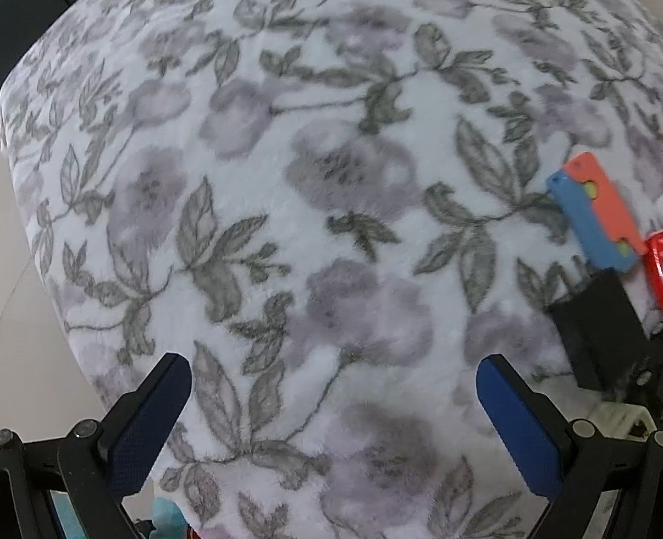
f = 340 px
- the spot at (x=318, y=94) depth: 17.9 cm
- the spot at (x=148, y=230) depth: 17.6 cm
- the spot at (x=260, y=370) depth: 15.5 cm
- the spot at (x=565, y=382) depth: 13.7 cm
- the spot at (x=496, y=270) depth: 15.1 cm
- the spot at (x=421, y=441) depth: 14.1 cm
